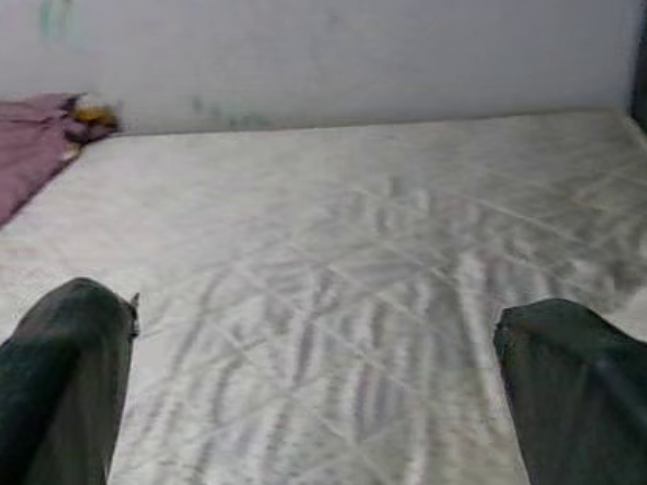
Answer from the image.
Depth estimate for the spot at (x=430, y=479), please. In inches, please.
22.6in
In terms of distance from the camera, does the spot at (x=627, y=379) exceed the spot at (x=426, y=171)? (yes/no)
No
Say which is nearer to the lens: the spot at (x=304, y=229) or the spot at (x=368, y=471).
The spot at (x=368, y=471)
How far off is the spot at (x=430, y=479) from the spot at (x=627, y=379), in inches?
21.3in
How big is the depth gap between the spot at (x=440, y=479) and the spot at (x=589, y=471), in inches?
19.5in
